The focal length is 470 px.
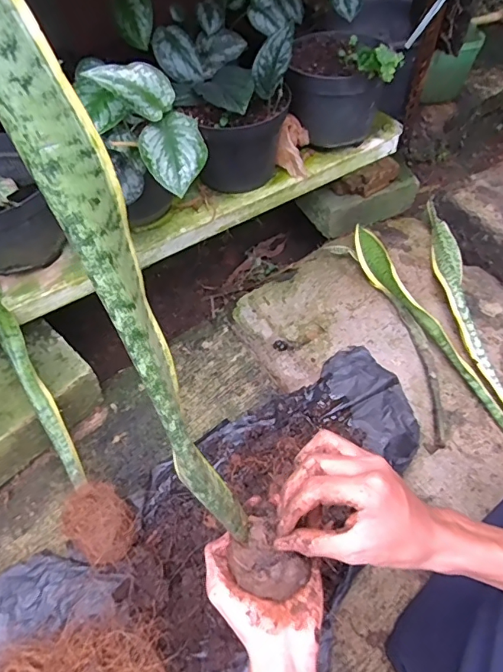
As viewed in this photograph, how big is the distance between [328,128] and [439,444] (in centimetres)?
53.4

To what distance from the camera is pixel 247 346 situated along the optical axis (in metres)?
0.768

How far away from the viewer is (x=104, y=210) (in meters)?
0.204

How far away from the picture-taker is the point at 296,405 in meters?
0.698

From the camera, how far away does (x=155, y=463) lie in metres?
0.656

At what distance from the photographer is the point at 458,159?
1.327 m

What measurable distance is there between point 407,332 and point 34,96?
2.274 feet

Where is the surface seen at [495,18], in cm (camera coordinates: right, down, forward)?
(80.9, -105.3, 150.2)

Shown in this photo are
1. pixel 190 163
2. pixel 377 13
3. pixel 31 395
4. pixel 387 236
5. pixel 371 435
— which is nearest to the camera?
pixel 190 163

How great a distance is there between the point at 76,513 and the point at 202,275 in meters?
0.558

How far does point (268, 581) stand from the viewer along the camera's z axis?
0.352 metres

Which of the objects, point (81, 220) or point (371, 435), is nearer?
point (81, 220)

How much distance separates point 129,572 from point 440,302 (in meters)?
0.627

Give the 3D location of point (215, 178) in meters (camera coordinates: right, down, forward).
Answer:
(-0.056, -0.248, 0.731)

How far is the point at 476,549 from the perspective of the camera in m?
0.342

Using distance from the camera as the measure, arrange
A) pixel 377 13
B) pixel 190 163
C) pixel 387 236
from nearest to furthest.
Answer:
pixel 190 163 → pixel 387 236 → pixel 377 13

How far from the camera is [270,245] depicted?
1.026 meters

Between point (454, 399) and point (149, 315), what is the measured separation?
1.929 feet

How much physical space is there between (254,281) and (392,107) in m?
0.425

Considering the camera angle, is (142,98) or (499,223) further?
(499,223)

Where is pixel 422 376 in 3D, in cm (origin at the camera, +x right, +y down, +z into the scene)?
(26.8, 6.3, 72.3)

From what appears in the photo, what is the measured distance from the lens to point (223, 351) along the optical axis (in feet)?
2.498

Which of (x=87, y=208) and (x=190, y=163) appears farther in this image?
(x=190, y=163)
